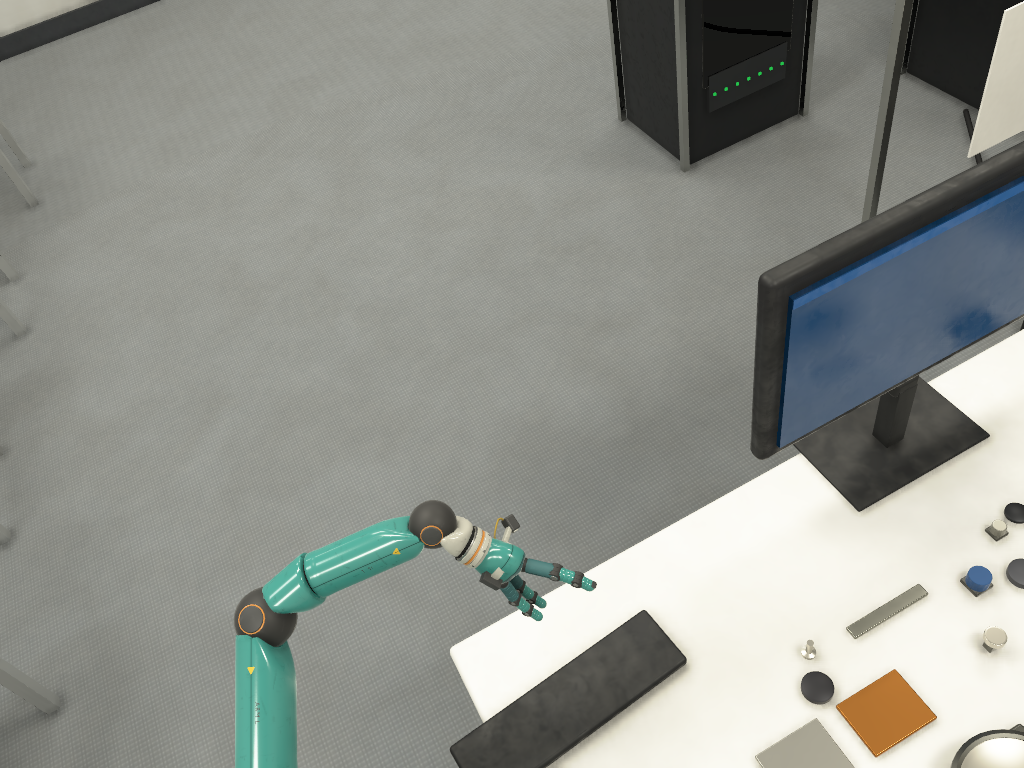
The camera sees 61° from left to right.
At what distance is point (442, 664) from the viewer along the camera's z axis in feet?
8.15

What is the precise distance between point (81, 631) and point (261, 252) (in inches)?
71.85

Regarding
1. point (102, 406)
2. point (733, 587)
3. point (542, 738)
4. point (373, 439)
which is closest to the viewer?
point (542, 738)

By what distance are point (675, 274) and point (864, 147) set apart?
107.3 centimetres

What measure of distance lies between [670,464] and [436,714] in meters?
1.05

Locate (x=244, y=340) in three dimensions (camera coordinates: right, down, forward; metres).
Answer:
(-1.099, -0.179, 3.556)

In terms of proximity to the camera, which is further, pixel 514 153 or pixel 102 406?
pixel 514 153

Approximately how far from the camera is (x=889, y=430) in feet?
5.85

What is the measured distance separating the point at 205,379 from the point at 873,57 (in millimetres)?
3356

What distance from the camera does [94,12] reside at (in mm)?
5944

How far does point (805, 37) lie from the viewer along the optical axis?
3618 millimetres

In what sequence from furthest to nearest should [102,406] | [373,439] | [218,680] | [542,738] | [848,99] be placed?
1. [848,99]
2. [102,406]
3. [373,439]
4. [218,680]
5. [542,738]

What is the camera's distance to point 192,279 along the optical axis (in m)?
3.89

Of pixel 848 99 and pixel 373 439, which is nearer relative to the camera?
pixel 373 439

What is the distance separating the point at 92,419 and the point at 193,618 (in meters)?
1.11

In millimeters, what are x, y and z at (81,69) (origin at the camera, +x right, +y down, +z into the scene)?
(-2766, -2021, 5562)

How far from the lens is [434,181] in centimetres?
405.4

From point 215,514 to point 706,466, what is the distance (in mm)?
1670

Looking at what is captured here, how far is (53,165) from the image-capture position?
15.756 feet

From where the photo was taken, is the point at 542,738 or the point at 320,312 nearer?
the point at 542,738

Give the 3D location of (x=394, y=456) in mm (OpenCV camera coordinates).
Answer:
(-409, 253, 3015)

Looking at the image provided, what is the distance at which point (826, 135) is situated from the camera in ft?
12.33

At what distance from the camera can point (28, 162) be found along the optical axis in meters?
4.83
